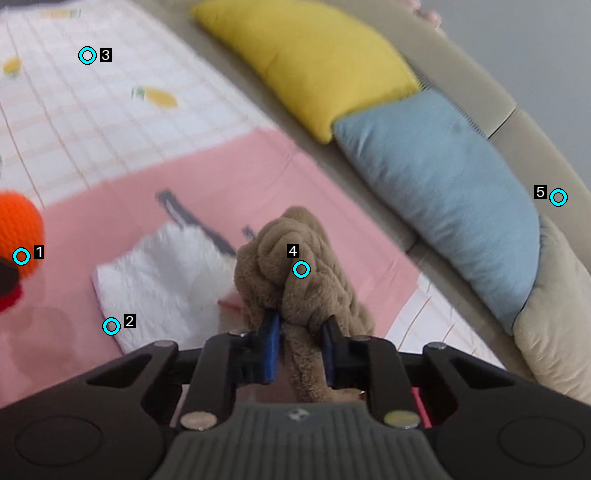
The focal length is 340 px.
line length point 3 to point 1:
42.2 cm.
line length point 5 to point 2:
122.0 cm.
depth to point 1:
11.2 cm.
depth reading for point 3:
37.8 cm.
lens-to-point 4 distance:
13.7 cm.
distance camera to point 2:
20.6 cm.
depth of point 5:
89.4 cm.
